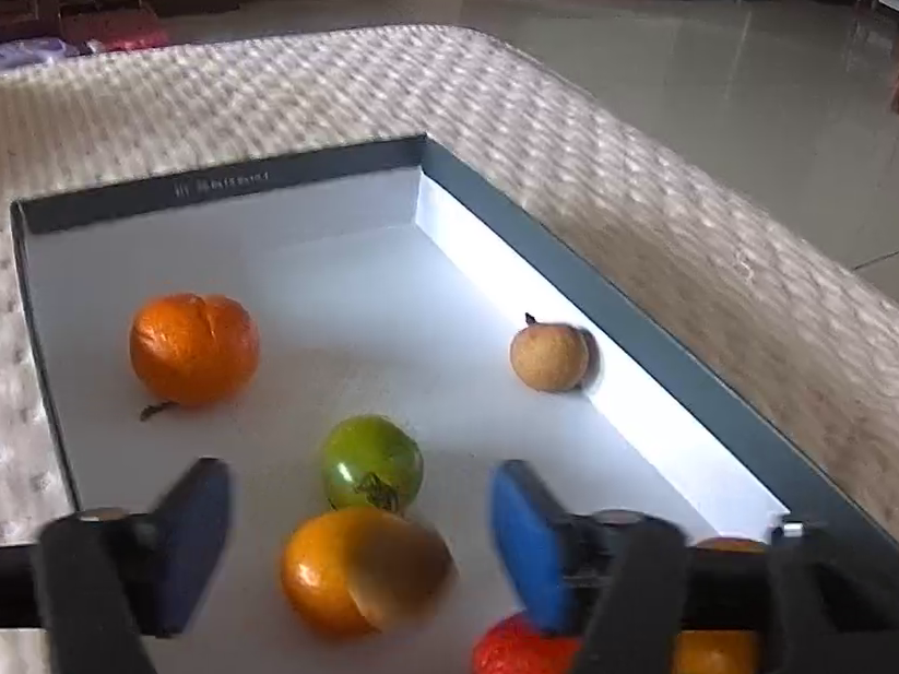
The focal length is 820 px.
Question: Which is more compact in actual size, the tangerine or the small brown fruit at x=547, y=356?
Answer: small brown fruit

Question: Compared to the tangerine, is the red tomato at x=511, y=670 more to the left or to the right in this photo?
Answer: right

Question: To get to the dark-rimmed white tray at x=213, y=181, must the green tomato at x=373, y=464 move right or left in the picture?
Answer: left

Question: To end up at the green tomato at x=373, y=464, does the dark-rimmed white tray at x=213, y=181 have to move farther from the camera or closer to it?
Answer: closer

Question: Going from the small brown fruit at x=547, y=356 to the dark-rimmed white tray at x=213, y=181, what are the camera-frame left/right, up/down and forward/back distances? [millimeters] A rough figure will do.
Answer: left: 117, up: 63 and forward: 47

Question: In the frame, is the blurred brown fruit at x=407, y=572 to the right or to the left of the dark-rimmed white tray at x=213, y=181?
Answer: right

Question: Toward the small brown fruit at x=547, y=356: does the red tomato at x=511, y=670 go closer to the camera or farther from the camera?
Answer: farther

